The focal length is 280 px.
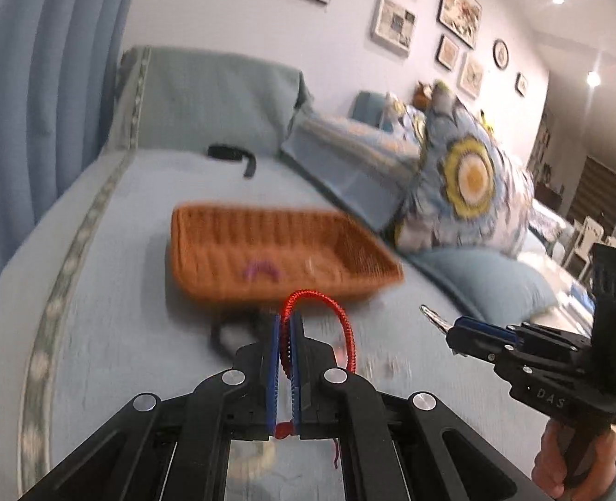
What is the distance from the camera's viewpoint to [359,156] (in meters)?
0.787

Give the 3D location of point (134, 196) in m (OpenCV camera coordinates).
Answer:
(-0.364, -0.115, 0.511)

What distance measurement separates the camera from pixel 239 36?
1.011 meters

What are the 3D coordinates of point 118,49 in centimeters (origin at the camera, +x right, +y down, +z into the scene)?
(-78.9, -87.5, 78.1)

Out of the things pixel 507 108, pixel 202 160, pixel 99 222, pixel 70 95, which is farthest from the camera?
pixel 507 108

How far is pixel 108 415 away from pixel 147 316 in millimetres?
124

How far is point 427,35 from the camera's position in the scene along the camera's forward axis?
4.359ft

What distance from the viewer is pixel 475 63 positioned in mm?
1548

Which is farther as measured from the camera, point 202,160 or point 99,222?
point 202,160

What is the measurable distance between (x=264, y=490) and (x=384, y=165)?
0.719 meters

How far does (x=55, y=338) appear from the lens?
19.4 centimetres

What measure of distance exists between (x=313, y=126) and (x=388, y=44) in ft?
2.867

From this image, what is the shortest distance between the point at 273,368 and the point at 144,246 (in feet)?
1.196

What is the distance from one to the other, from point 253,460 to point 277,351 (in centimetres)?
15.1

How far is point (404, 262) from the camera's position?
1.927ft

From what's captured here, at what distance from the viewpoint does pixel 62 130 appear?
0.489 metres

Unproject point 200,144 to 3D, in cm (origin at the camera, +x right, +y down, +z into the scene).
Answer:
(-42.5, -42.4, 102.2)

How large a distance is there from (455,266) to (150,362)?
544 mm

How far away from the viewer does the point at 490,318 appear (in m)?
0.433

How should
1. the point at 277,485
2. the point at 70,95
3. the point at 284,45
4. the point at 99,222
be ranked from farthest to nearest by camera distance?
the point at 284,45 > the point at 70,95 > the point at 99,222 > the point at 277,485

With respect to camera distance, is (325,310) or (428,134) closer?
(325,310)

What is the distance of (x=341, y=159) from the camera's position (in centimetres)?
85.5

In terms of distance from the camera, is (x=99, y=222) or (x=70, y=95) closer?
(x=99, y=222)
